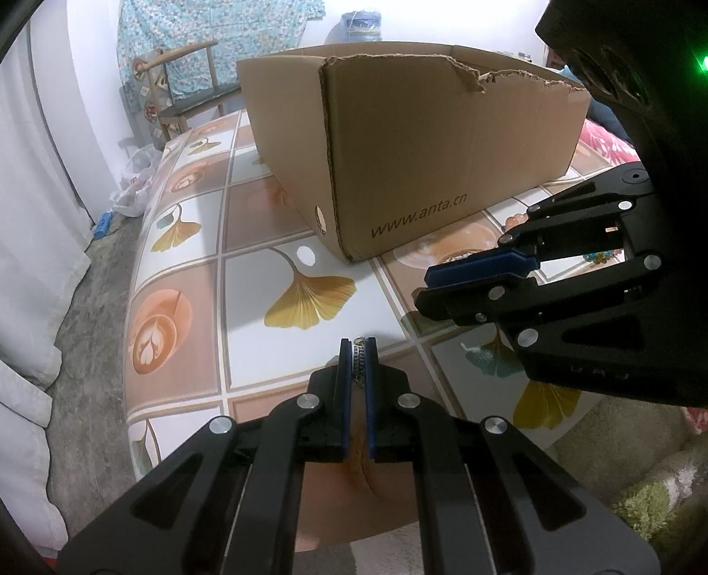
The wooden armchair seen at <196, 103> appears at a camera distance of 87.3 centimetres.
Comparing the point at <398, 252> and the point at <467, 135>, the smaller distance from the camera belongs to the point at <467, 135>.
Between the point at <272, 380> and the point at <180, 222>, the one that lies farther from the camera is the point at <180, 222>.
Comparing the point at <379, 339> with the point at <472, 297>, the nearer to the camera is the point at <472, 297>.
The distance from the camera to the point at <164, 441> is 10.2 centimetres.
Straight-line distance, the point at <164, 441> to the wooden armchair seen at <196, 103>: 130.1 centimetres.
